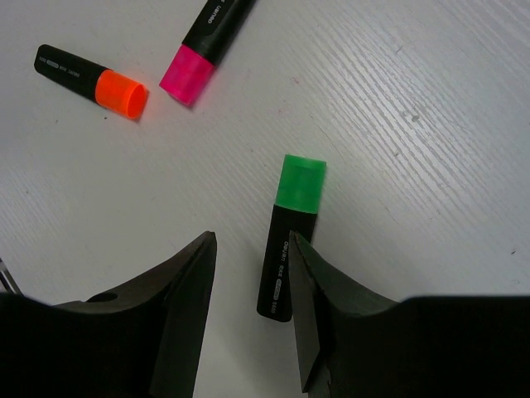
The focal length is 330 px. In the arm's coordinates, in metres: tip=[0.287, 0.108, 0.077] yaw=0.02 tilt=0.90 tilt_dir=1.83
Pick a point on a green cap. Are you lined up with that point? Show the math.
Green cap: at (301, 186)
Where the gripper would land if it went straight down: (280, 229)
Offset right in the image ≈ 0.014 m
Offset up in the image ≈ 0.027 m
Image right, in the arm's axes = (cos(yaw), sin(yaw)) = (cos(0.02), sin(0.02)) = (1.000, 0.020)
Image up, in the arm's axes = (-sin(yaw), cos(yaw)) = (-0.020, 1.000)
Move = offset right × image right + offset up × image up = 0.014 × (1.000, 0.020) + 0.027 × (-0.020, 1.000) = (0.013, 0.027) m
Target = tip + move = (0.287, 0.108) + (0.013, 0.027) = (0.300, 0.135) m
Distance to move = √(0.013² + 0.027²) = 0.030 m
Lined up (within 0.02 m)? 0.030 ≥ 0.02, so no
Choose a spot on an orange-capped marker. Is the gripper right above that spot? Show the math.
Orange-capped marker: at (89, 79)
Where the gripper would land if it went straight down: (280, 229)
Offset right in the image ≈ -0.145 m
Offset up in the image ≈ 0.105 m
Image right, in the arm's axes = (cos(yaw), sin(yaw)) = (cos(0.02), sin(0.02)) = (1.000, 0.020)
Image up, in the arm's axes = (-sin(yaw), cos(yaw)) = (-0.020, 1.000)
Move = offset right × image right + offset up × image up = -0.145 × (1.000, 0.020) + 0.105 × (-0.020, 1.000) = (-0.147, 0.102) m
Target = tip + move = (0.287, 0.108) + (-0.147, 0.102) = (0.140, 0.210) m
Distance to move = √((-0.147)² + 0.102²) = 0.179 m
Lined up (within 0.02 m)? 0.179 ≥ 0.02, so no
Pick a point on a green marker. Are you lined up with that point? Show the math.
Green marker: at (295, 211)
Where the gripper would land if it went straight down: (280, 229)
Offset right in the image ≈ 0.010 m
Offset up in the image ≈ 0.012 m
Image right, in the arm's axes = (cos(yaw), sin(yaw)) = (cos(0.02), sin(0.02)) = (1.000, 0.020)
Image up, in the arm's axes = (-sin(yaw), cos(yaw)) = (-0.020, 1.000)
Move = offset right × image right + offset up × image up = 0.010 × (1.000, 0.020) + 0.012 × (-0.020, 1.000) = (0.010, 0.012) m
Target = tip + move = (0.287, 0.108) + (0.010, 0.012) = (0.297, 0.120) m
Distance to move = √(0.010² + 0.012²) = 0.016 m
Lined up (within 0.02 m)? 0.016 < 0.02, so yes
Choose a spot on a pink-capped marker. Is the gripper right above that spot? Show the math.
Pink-capped marker: at (209, 39)
Where the gripper would land if it went straight down: (280, 229)
Offset right in the image ≈ -0.048 m
Offset up in the image ≈ 0.121 m
Image right, in the arm's axes = (cos(yaw), sin(yaw)) = (cos(0.02), sin(0.02)) = (1.000, 0.020)
Image up, in the arm's axes = (-sin(yaw), cos(yaw)) = (-0.020, 1.000)
Move = offset right × image right + offset up × image up = -0.048 × (1.000, 0.020) + 0.121 × (-0.020, 1.000) = (-0.050, 0.120) m
Target = tip + move = (0.287, 0.108) + (-0.050, 0.120) = (0.237, 0.228) m
Distance to move = √((-0.050)² + 0.120²) = 0.130 m
Lined up (within 0.02 m)? 0.130 ≥ 0.02, so no
